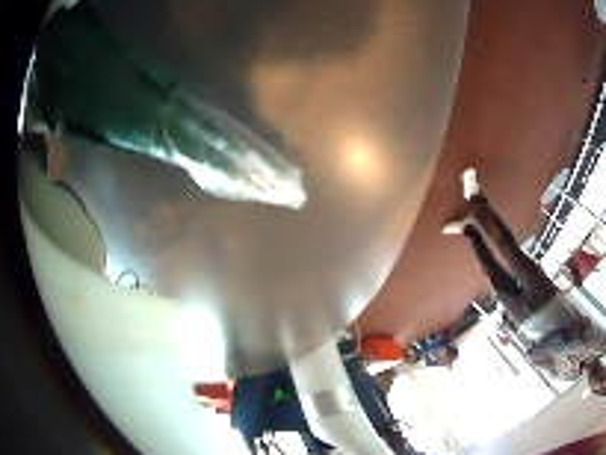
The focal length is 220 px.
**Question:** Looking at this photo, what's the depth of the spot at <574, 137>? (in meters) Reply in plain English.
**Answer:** 0.947 m.

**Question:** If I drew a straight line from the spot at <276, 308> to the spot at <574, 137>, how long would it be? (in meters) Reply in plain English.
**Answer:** Roughly 2.944 m in a straight line.

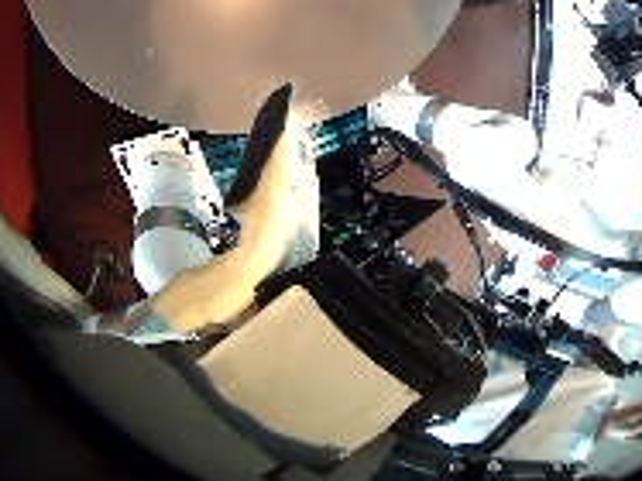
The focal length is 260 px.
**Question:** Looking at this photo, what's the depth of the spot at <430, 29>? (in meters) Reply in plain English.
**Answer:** 0.343 m.

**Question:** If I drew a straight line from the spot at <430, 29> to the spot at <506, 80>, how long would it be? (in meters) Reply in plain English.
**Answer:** Roughly 2.451 m in a straight line.

